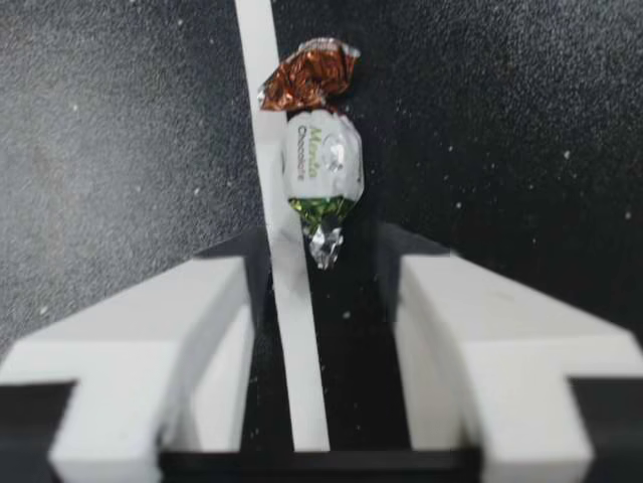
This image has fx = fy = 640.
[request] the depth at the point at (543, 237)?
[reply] Approx. 150mm
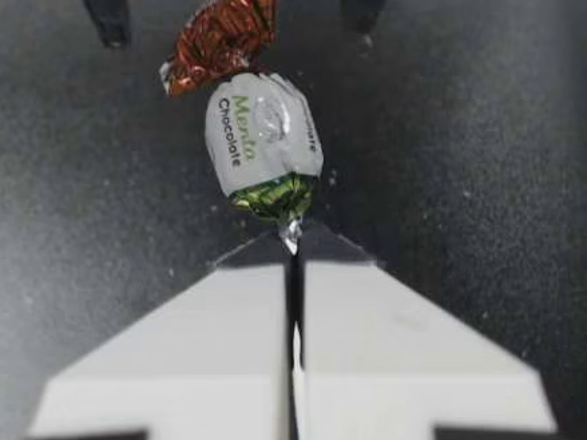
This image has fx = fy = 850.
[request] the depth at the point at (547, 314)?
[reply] Approx. 325mm
